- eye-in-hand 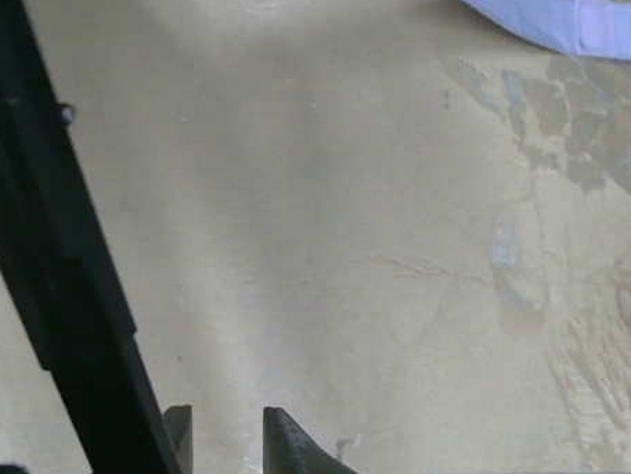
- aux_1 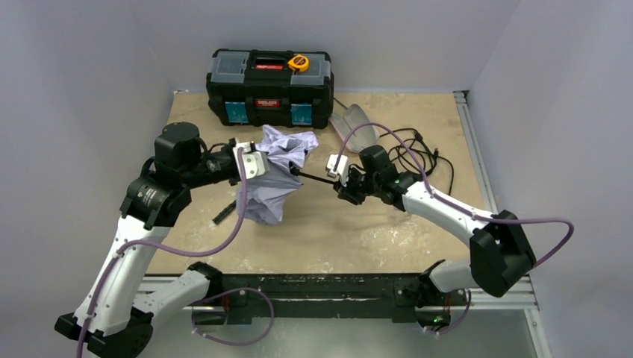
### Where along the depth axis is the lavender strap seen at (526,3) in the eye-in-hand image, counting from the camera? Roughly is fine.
30 centimetres.

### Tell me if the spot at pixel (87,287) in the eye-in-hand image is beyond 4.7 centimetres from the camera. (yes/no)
Yes.

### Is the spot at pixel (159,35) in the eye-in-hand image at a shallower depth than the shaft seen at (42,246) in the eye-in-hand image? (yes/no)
No.

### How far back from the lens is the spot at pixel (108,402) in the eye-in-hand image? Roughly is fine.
6 centimetres.

